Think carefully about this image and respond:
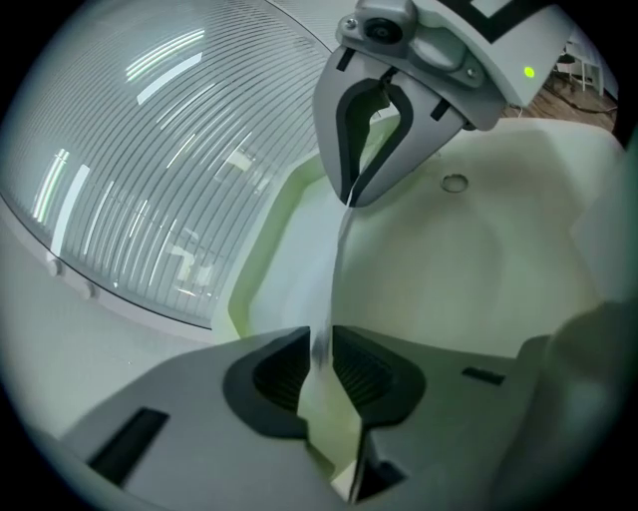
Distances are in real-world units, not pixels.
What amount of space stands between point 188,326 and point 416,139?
0.40 m

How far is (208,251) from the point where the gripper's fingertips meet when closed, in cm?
27.7

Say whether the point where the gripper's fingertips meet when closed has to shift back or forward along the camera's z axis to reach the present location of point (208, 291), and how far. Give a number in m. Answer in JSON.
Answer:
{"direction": "forward", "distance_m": 0.150}

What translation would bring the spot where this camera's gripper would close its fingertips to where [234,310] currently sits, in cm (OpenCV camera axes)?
(-13.2, 2.6, 8.0)

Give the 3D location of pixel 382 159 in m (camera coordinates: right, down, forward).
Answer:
(0.043, -0.068, 0.091)

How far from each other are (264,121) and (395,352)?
0.45m

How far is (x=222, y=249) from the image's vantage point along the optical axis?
272 mm

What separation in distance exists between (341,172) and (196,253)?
291 mm

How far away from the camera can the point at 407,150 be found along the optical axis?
0.264 ft

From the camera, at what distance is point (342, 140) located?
0.09 metres

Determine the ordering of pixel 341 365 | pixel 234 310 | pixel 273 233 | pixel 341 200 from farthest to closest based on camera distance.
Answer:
pixel 273 233, pixel 234 310, pixel 341 200, pixel 341 365

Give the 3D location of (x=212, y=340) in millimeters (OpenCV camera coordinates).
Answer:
(-222, 175, 244)

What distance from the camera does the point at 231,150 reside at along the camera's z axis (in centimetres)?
24.3

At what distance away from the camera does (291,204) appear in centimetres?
25.3

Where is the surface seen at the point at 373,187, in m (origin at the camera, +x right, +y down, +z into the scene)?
(0.040, -0.053, 0.107)

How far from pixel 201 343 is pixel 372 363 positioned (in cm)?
34.5

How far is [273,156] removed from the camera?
0.30 meters

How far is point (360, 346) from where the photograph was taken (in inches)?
2.93

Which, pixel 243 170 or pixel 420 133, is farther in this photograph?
pixel 243 170

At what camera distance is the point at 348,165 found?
0.10m

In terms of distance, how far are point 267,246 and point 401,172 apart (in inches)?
8.37

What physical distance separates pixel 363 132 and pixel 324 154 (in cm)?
4.1

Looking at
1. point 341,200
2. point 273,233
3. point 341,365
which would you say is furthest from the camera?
point 273,233

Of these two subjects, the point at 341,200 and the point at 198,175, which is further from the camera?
the point at 198,175

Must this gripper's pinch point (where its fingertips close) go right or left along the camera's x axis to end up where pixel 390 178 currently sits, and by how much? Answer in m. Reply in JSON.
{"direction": "right", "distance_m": 0.043}

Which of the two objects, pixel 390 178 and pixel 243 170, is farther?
pixel 243 170

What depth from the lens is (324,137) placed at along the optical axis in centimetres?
9.5
